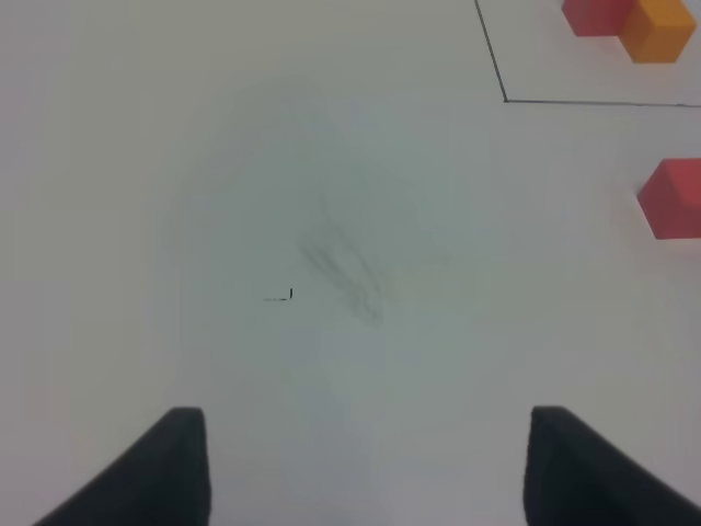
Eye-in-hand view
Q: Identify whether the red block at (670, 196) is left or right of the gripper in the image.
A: Right.
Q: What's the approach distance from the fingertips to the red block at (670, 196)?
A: About 13.4 inches.
